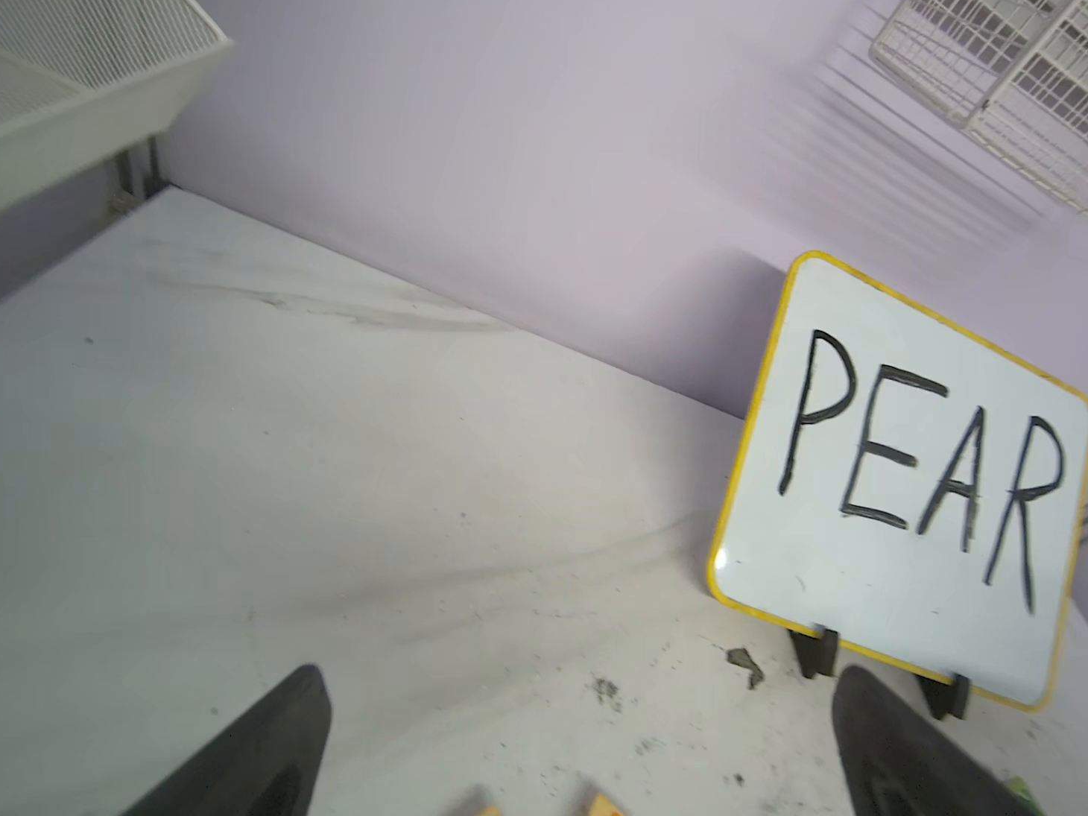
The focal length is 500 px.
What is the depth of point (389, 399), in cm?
38.5
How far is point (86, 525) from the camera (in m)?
0.253
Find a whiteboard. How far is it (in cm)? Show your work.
Pixel: (899, 523)
Edge pixels: (862, 652), (969, 333)
Size in the image = √((969 - 862)² + (652 - 333)²) = 336 px
Real size ≈ 28.0 cm
Depth = focal length · real size / size in the image = 500 · 28.0 / 336 = 41.7 cm
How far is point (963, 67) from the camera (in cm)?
38.1
